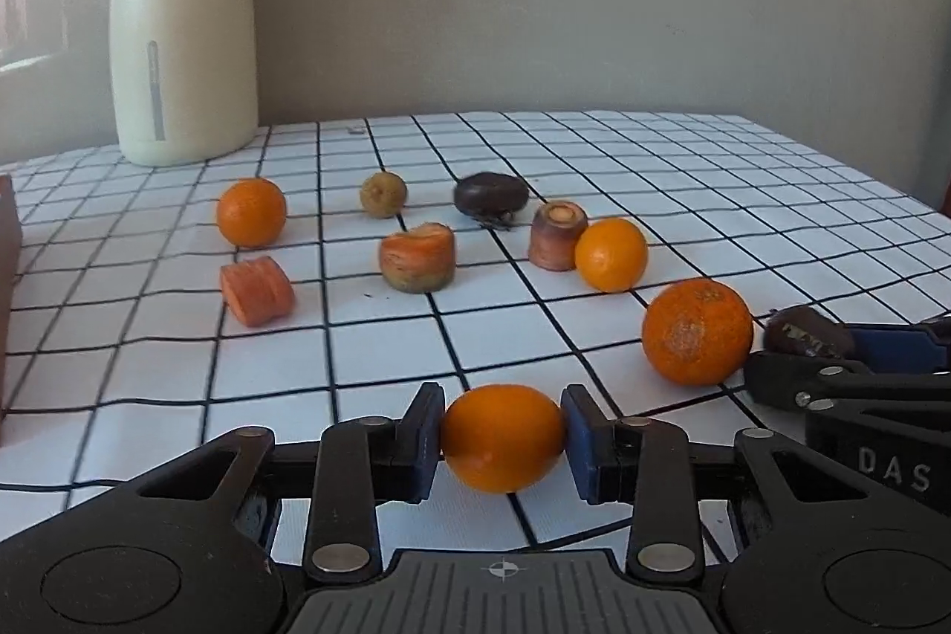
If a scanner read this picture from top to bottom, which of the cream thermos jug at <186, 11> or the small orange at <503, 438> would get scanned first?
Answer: The cream thermos jug
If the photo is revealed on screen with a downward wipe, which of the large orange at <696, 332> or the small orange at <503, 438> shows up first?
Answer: The large orange
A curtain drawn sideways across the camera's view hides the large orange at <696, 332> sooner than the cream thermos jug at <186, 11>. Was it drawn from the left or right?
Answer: Right
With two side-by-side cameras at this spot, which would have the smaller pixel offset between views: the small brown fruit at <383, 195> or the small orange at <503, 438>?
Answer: The small brown fruit
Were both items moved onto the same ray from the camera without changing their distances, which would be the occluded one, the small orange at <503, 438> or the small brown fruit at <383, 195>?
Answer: The small brown fruit
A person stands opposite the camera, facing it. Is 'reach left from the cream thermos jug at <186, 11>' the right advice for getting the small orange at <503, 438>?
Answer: Yes
